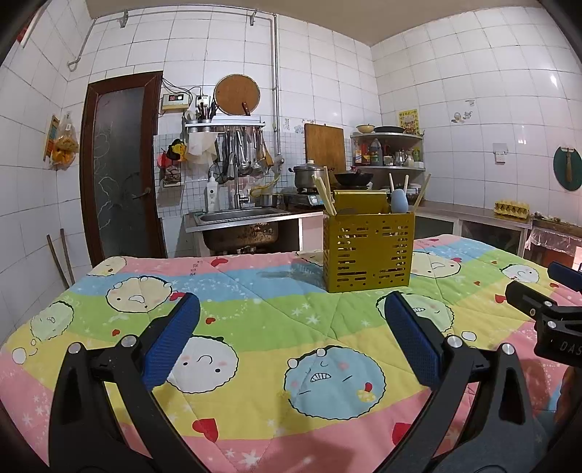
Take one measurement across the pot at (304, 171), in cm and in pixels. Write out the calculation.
Physical span ≈ 21.7 cm
Edge pixels: (294, 180), (324, 169)
Span in the image = √((324 − 294)² + (180 − 169)²) = 32 px
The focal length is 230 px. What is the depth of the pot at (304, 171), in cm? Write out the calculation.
Distance from the camera = focal length × physical span / span in the image = 230 × 21.7 / 32 = 156.0 cm
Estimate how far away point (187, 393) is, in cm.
15.2
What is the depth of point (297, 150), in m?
1.806
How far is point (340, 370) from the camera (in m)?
0.189
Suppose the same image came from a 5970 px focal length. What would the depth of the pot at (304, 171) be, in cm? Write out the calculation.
Distance from the camera = focal length × physical span / span in the image = 5970 × 21.7 / 32 = 4048.4 cm
